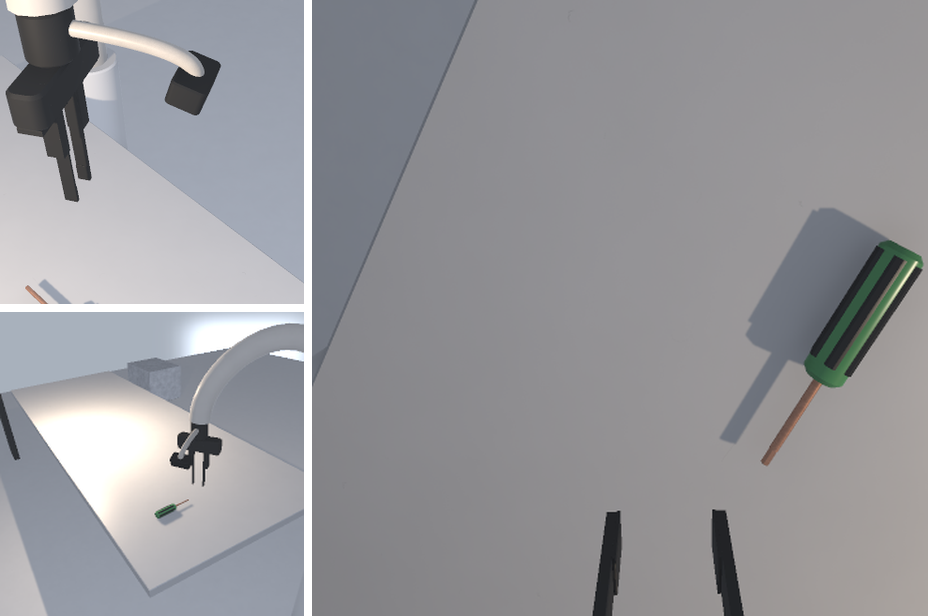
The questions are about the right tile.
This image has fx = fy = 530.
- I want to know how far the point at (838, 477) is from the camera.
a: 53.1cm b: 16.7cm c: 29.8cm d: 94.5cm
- c
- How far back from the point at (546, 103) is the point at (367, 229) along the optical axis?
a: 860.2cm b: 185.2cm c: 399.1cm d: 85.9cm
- d
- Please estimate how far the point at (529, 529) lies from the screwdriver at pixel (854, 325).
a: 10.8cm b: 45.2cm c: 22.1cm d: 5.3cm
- c
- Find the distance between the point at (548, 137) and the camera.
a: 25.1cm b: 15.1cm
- a
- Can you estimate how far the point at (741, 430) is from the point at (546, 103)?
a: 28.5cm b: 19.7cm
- b
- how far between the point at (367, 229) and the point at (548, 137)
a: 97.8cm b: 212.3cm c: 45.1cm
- a
